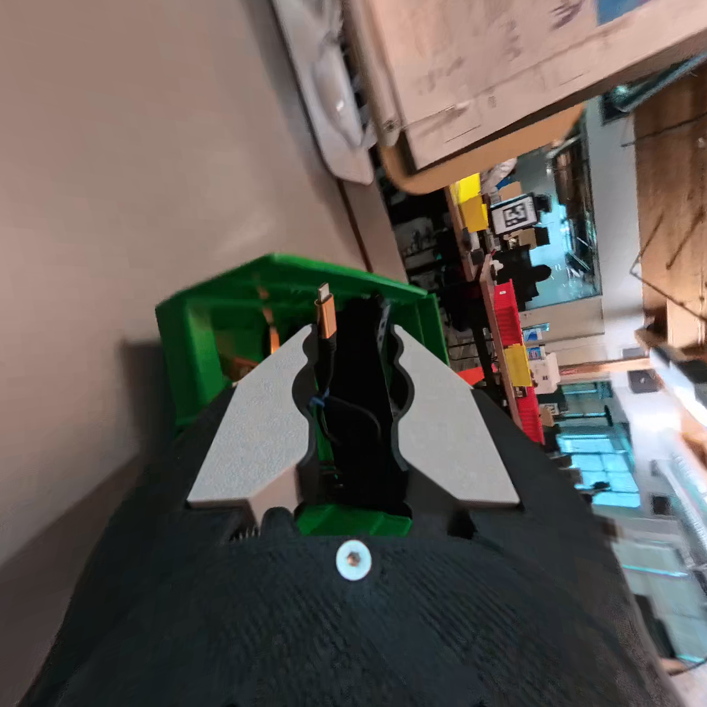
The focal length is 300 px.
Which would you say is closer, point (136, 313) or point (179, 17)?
point (136, 313)

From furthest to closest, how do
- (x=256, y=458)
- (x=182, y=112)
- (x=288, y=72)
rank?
(x=288, y=72) > (x=182, y=112) > (x=256, y=458)

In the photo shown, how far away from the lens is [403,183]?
1.160 feet

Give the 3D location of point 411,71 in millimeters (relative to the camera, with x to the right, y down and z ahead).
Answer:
(61, -295, 310)

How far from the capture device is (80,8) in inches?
6.87

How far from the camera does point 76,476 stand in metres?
0.141

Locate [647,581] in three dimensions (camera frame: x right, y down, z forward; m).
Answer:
(4.895, 3.793, 4.932)

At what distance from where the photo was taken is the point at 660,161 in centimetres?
475.3

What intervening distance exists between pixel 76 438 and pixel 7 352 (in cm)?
4.7

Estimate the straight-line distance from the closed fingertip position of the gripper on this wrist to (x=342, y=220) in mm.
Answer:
312

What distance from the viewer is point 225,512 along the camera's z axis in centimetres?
6.1

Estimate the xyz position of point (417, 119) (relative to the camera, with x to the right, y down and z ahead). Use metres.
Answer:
(0.071, -0.257, 0.326)

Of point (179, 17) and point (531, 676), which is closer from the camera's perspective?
point (531, 676)

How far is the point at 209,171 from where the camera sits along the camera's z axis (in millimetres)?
235

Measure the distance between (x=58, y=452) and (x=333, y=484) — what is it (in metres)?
0.184

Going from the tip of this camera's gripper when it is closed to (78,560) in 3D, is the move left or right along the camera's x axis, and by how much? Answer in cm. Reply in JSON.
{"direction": "left", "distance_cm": 12.6}

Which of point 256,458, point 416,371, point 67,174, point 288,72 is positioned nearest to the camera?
point 256,458

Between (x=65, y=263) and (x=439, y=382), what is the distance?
7.49 inches

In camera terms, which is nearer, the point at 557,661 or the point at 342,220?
the point at 557,661

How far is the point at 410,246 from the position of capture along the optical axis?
2.792 m

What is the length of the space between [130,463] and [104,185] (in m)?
0.158

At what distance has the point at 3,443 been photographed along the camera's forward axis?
0.406 feet

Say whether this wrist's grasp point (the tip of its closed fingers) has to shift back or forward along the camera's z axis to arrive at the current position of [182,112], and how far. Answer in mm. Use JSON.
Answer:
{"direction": "forward", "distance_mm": 69}

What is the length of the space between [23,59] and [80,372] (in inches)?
6.27

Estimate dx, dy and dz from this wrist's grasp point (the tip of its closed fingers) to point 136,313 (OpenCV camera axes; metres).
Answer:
(-0.128, -0.009, 0.021)

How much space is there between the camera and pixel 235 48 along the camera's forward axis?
0.923 feet

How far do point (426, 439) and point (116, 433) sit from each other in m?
0.167
